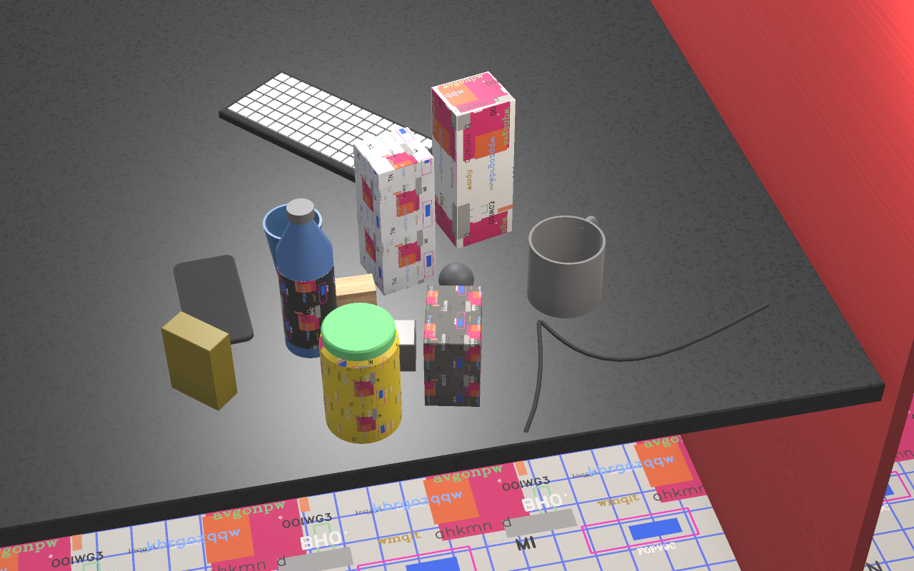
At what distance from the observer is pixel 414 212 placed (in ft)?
5.71

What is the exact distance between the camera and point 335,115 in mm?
2059

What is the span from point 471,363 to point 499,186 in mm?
303

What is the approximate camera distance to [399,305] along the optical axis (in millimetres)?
1788

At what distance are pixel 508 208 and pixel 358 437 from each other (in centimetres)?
40.5

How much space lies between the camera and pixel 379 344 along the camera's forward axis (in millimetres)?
1533

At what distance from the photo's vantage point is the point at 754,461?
219.3 cm

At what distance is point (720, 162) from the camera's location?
6.565 feet

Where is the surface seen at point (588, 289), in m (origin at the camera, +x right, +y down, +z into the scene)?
(0.154, 0.005, 1.749)

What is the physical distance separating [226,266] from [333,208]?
176 mm

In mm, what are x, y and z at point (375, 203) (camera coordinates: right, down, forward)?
(-95, -95, 1719)

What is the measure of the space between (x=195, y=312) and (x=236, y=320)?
5.3cm

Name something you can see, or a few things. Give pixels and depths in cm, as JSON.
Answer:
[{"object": "box", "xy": [473, 158], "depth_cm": 178.4}, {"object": "mug", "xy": [565, 280], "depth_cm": 173.0}]

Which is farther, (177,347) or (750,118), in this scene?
(750,118)

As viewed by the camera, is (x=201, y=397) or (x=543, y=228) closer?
(x=201, y=397)

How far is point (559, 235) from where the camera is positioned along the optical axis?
1.80 m

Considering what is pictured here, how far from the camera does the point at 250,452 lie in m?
1.61
